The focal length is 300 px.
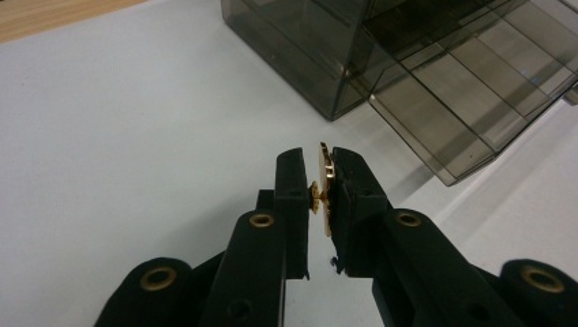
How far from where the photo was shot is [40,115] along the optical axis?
0.603 feet

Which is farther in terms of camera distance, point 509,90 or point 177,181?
point 509,90

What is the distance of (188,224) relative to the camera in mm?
155

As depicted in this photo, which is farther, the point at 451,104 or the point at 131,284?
the point at 451,104

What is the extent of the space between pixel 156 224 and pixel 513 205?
0.21 m

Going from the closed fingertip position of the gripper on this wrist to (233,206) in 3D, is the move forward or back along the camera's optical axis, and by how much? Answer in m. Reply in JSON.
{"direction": "forward", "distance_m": 0.049}

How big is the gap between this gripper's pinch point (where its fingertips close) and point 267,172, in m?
0.07

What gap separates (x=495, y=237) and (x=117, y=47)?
282 millimetres

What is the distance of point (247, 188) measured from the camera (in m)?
0.17

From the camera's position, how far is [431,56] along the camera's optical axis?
23.0 cm

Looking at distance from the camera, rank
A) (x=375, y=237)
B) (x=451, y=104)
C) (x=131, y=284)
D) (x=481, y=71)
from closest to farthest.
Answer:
(x=131, y=284) < (x=375, y=237) < (x=451, y=104) < (x=481, y=71)

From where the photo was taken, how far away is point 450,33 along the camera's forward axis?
225 mm

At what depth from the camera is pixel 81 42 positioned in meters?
0.22

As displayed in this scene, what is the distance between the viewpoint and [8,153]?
169 millimetres

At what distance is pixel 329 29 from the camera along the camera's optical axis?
0.15 m

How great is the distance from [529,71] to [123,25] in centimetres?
33.4

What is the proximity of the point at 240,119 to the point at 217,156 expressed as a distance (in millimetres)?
31

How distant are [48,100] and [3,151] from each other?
1.63 inches

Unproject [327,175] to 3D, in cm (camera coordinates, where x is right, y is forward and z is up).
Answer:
(1.2, 9.2, -0.3)

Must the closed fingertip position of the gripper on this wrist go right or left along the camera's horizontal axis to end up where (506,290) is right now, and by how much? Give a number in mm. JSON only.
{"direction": "right", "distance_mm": 33}

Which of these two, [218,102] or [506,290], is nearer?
[506,290]

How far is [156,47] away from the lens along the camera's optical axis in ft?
0.73

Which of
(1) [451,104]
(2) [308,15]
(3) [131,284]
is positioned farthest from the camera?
(1) [451,104]

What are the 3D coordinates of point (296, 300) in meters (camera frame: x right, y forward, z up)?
(0.003, 0.140, -0.065)

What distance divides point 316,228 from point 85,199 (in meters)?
0.13

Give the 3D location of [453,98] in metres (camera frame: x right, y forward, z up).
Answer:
(0.123, 0.220, 0.049)

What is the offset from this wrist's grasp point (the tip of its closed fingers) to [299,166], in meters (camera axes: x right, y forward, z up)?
(-0.006, -0.019, 0.006)
